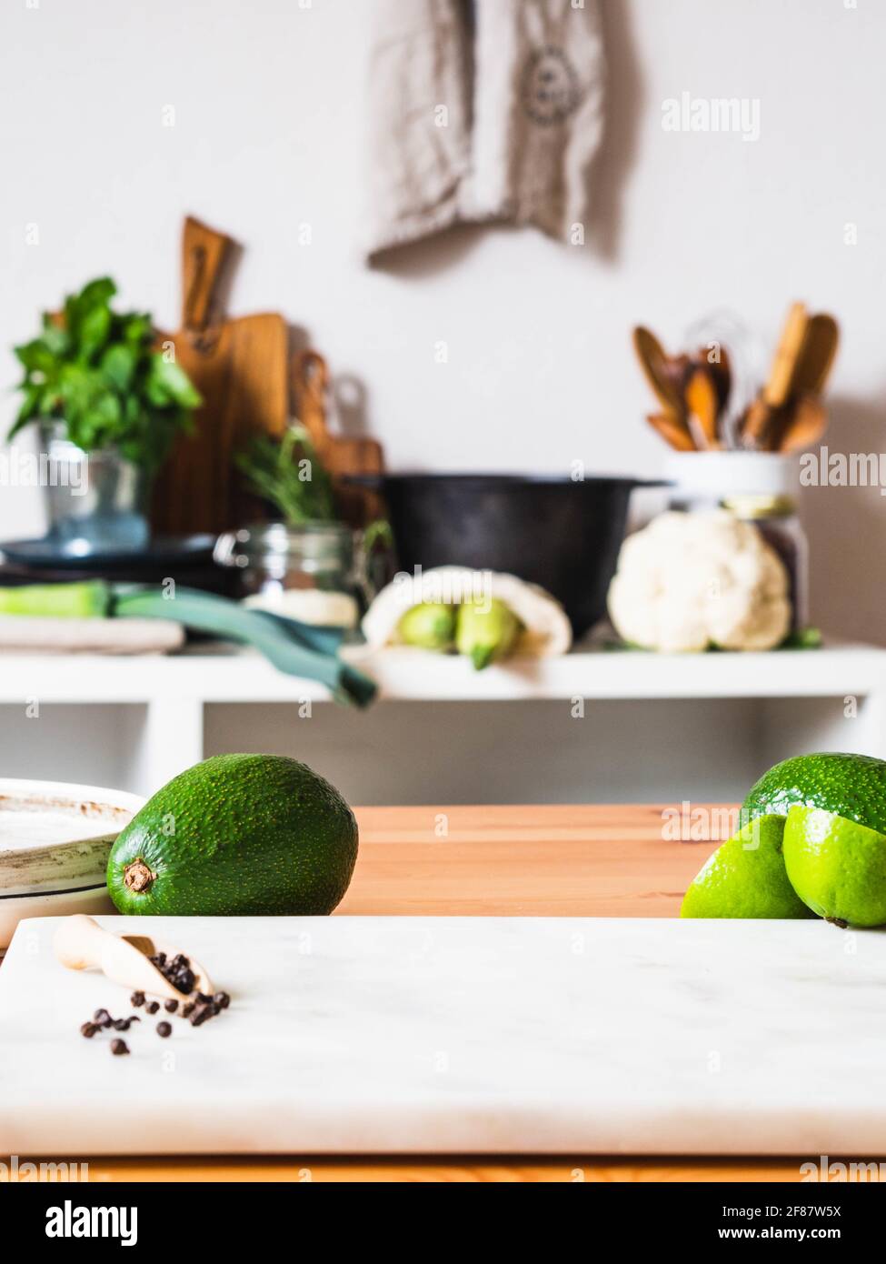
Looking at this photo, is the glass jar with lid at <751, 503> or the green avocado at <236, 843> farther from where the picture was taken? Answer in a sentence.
From the camera's viewpoint, the farther of the glass jar with lid at <751, 503> and the green avocado at <236, 843> is the glass jar with lid.

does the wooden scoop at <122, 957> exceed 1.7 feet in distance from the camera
Yes.

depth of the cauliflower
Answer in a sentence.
The cauliflower sits 6.1 feet from the camera.

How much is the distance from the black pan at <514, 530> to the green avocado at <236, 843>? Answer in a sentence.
The straight-line distance between the black pan at <514, 530> and the green avocado at <236, 843> is 2.8 feet.

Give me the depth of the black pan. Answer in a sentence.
The scene depth at the black pan is 6.2 feet.

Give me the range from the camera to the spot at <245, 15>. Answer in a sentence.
The spot at <245, 15> appears at a camera distance of 6.9 feet.

